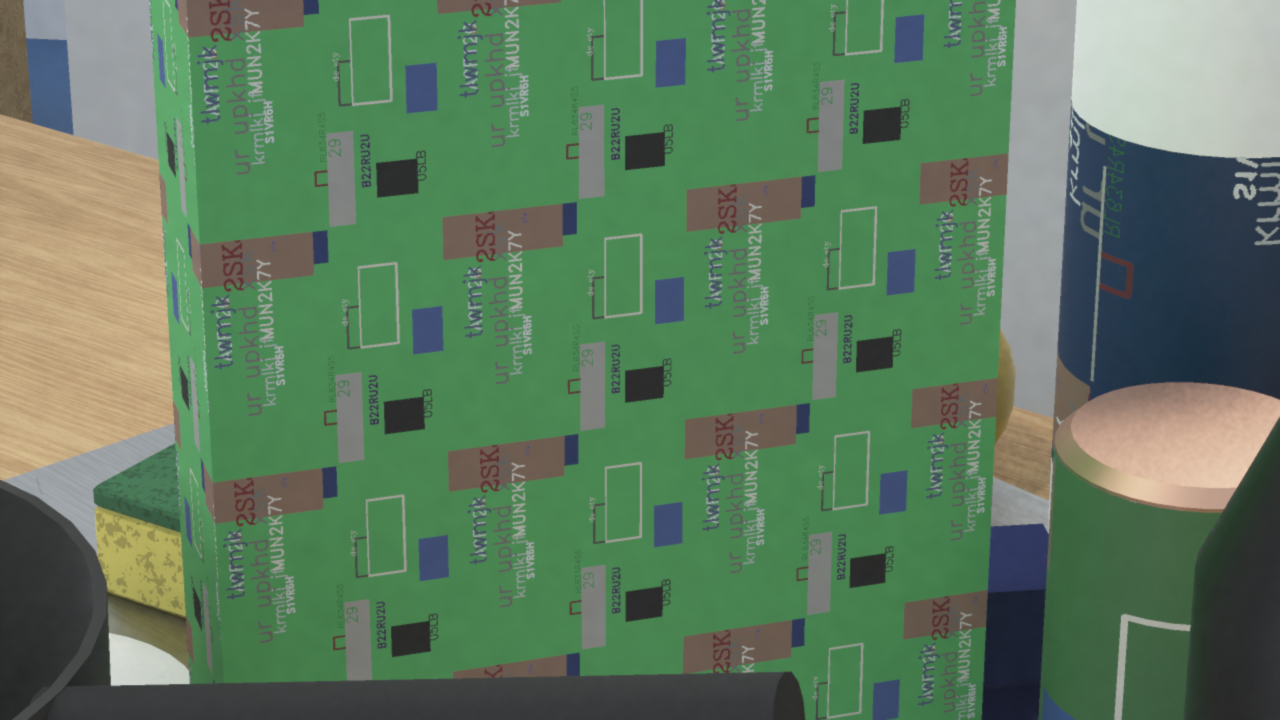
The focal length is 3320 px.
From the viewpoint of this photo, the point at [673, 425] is 33 inches away.
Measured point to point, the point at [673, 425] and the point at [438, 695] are 6 inches apart.
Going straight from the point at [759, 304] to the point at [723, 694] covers 7 inches.
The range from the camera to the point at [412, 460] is 32 inches.
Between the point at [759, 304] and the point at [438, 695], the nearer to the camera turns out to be the point at [438, 695].
